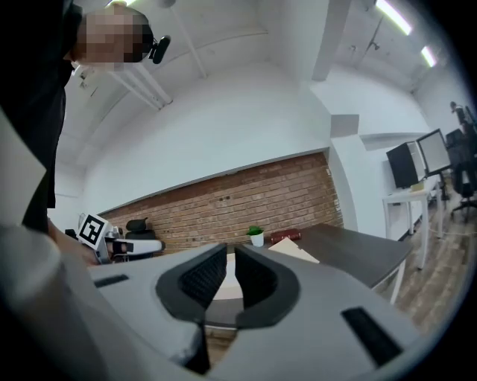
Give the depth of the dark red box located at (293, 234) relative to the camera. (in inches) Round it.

About 29 inches.

